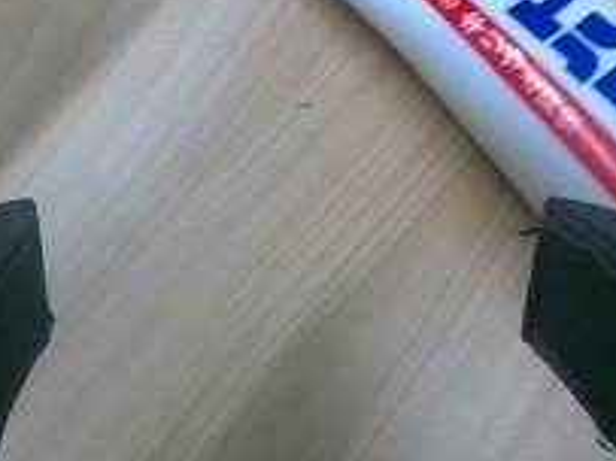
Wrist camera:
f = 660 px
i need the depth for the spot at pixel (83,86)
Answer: 159 millimeters
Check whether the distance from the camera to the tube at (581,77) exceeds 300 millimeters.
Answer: no
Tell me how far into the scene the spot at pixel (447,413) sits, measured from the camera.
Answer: 145 millimeters
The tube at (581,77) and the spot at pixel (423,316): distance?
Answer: 60 millimeters
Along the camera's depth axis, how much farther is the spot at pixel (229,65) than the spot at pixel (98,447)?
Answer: 34 millimeters
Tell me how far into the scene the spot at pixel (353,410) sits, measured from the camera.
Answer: 142 millimeters
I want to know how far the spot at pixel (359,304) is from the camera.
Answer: 150 millimeters
